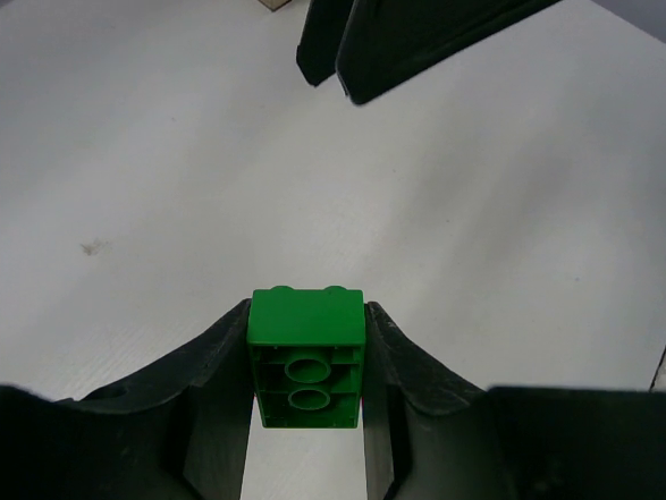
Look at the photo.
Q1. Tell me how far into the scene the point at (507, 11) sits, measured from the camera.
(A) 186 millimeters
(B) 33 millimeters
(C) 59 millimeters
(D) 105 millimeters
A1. (D) 105 millimeters

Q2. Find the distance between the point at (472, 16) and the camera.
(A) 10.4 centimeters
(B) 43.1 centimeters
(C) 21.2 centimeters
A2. (A) 10.4 centimeters

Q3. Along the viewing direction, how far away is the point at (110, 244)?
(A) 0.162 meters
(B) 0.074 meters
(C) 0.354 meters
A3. (C) 0.354 meters

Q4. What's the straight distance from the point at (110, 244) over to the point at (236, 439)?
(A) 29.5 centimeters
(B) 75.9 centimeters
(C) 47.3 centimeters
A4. (A) 29.5 centimeters

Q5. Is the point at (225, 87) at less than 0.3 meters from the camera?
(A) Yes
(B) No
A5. (B) No

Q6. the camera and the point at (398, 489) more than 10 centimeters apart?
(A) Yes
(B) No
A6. (B) No

